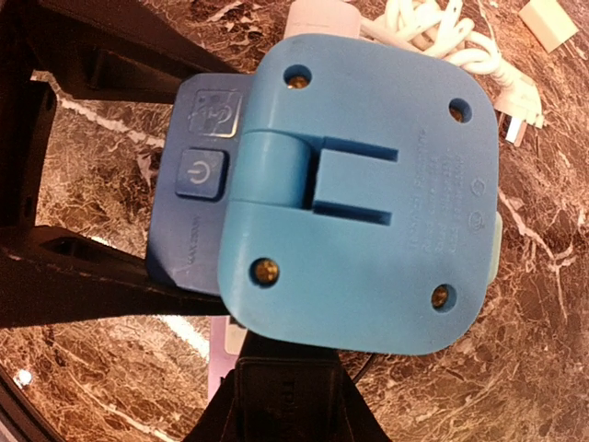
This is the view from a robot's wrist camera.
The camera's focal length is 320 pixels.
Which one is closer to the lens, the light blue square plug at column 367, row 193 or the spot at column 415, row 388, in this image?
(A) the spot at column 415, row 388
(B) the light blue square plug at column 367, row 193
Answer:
(B) the light blue square plug at column 367, row 193
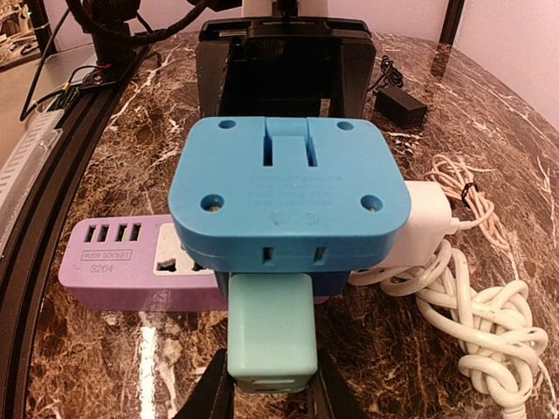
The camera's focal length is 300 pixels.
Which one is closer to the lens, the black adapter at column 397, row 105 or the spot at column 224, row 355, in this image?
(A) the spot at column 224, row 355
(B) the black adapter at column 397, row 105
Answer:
(A) the spot at column 224, row 355
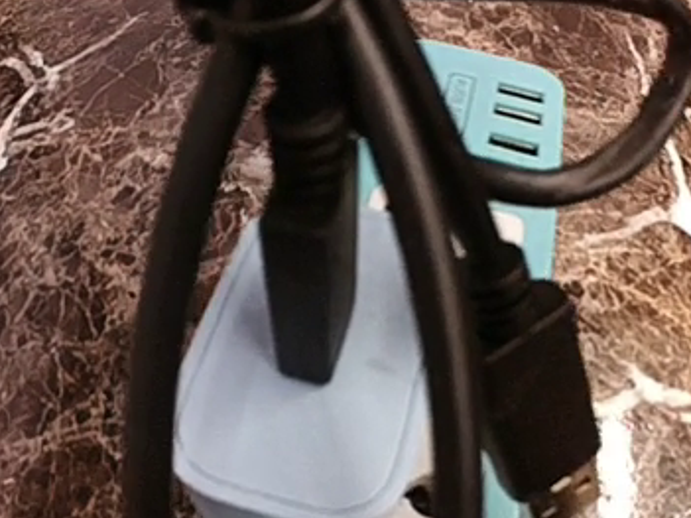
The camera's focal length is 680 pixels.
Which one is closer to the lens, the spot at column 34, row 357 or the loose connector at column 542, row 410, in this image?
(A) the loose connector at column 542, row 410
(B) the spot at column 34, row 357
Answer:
(A) the loose connector at column 542, row 410
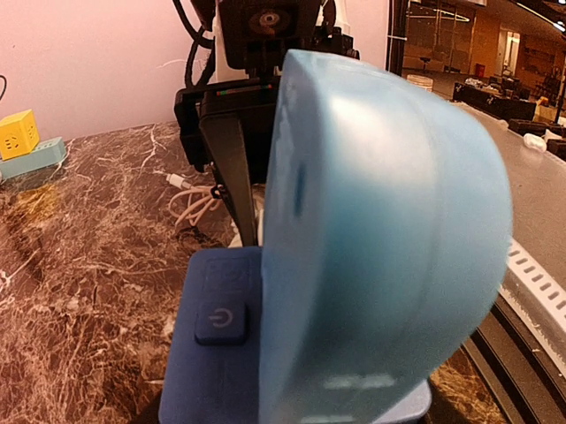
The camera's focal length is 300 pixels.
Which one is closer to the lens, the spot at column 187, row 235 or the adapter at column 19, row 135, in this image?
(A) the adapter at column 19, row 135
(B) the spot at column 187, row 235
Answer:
(B) the spot at column 187, row 235
